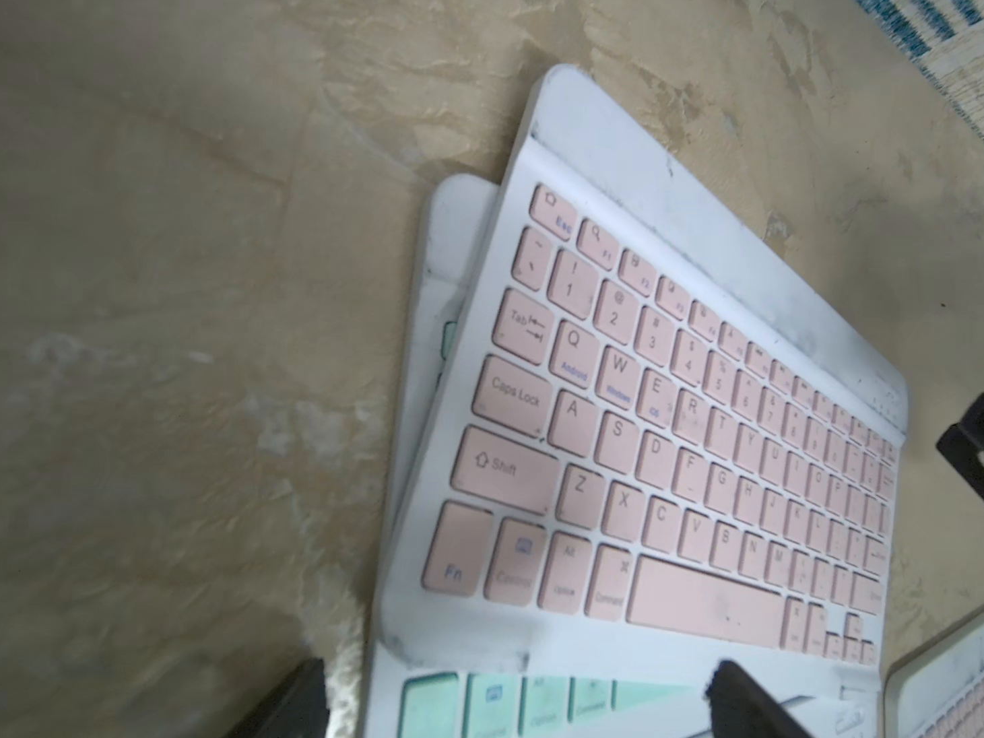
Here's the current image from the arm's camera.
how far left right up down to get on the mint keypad 0.7 centimetres to the left and 2.8 centimetres down
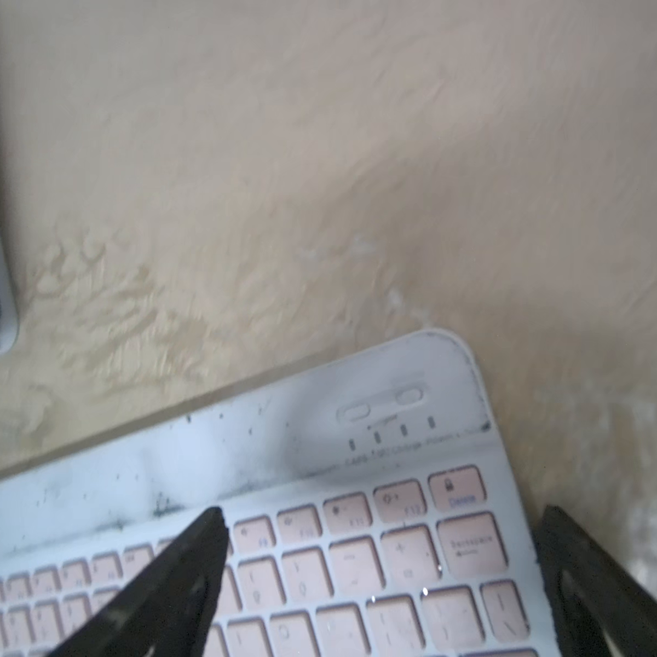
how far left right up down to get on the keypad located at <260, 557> 4.0 centimetres to the left and 2.9 centimetres down
